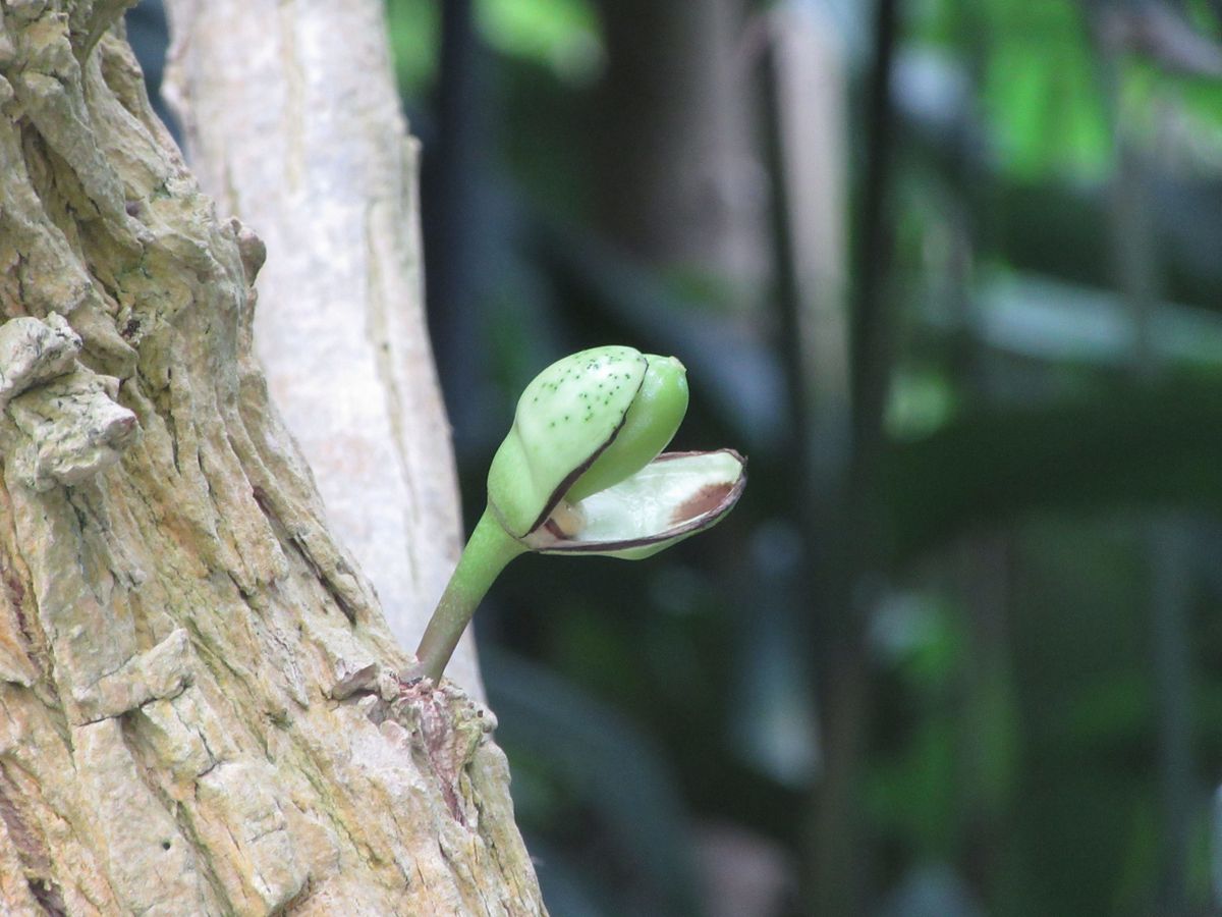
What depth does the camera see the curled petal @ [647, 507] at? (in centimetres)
19.7
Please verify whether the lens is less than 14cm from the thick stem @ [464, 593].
no
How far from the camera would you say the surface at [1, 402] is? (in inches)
6.9
